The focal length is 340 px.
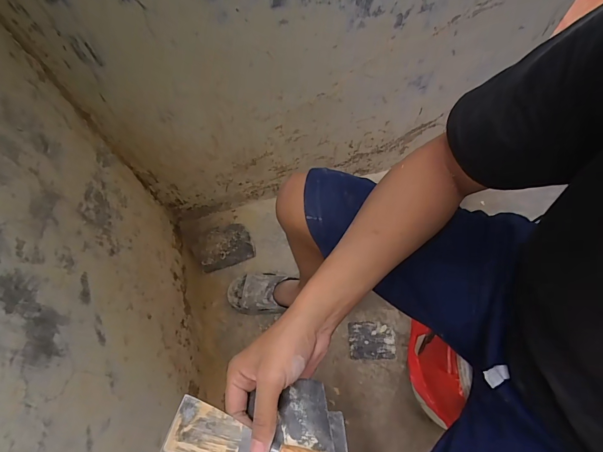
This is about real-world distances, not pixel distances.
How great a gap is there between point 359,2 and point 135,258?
0.59 metres

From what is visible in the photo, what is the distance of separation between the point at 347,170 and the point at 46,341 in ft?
2.67

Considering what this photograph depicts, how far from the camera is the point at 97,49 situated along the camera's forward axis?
0.49 m

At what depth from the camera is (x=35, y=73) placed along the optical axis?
18.55 inches

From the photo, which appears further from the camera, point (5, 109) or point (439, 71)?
point (439, 71)

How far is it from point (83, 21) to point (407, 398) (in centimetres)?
96.8

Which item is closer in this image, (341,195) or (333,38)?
(341,195)

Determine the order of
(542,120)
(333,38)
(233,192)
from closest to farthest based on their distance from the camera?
(542,120) < (333,38) < (233,192)

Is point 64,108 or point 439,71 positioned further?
point 439,71

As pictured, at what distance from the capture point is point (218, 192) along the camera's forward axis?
3.005 ft

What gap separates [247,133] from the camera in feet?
2.44

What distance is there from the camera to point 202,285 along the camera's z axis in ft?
3.07

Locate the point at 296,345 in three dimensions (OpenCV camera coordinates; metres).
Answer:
(-0.004, 0.112, 0.317)

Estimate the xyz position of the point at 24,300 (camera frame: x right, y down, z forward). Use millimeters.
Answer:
(-285, 77, 348)

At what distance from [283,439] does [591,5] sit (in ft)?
3.62

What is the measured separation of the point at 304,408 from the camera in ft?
1.10

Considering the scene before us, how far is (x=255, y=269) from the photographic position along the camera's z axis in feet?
3.14

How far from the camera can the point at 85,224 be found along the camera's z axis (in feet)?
1.63

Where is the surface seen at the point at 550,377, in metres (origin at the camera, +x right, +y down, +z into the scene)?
(0.244, 0.148, 0.330)

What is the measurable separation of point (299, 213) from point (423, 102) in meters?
0.55

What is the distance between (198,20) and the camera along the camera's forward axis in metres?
0.48

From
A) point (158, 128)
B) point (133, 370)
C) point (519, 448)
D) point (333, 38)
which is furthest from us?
point (158, 128)

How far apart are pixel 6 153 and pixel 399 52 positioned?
0.65 metres
